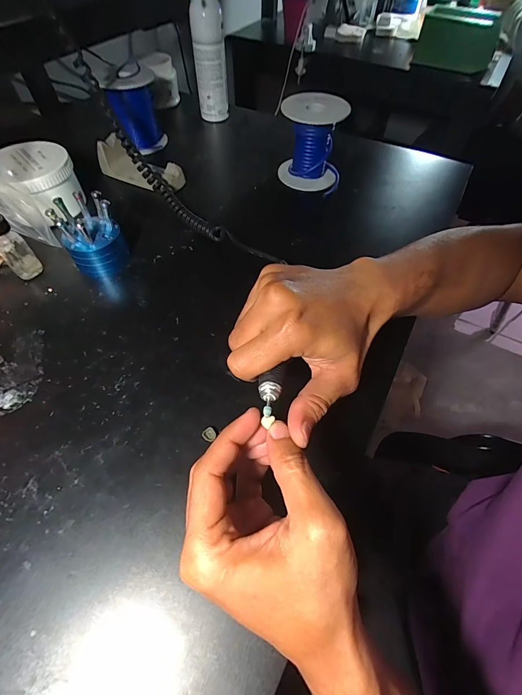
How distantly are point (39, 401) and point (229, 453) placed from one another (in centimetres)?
19.7

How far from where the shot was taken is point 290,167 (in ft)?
1.562

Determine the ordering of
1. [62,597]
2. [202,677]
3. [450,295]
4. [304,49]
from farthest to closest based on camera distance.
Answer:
[304,49] → [450,295] → [62,597] → [202,677]

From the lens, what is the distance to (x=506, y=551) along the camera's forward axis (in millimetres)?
294

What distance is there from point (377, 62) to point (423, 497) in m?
1.007

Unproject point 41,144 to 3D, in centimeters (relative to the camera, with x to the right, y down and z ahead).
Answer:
(-26.9, -25.0, 39.8)

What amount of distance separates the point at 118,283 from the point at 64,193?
6.39 inches

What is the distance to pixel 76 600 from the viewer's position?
0.675 feet

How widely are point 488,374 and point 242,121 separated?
4.051ft

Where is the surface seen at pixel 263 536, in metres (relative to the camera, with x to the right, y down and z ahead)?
(0.001, 0.097, 0.166)

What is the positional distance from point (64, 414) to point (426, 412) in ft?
3.922

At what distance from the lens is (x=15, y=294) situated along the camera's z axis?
0.348 metres

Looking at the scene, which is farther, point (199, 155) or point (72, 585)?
point (199, 155)

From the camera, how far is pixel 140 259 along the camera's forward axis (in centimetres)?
37.6

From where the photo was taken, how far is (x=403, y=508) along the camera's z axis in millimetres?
451

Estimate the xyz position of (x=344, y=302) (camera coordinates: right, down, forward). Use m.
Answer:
(0.058, -0.032, 0.227)

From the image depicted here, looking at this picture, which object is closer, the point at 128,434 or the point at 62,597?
the point at 62,597

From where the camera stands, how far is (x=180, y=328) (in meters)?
0.322

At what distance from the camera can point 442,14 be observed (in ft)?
2.490

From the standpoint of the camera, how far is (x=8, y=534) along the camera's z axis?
8.84 inches

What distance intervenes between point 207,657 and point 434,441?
0.616 meters

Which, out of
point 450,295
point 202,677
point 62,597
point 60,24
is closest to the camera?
point 202,677

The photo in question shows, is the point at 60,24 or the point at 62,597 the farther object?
the point at 60,24
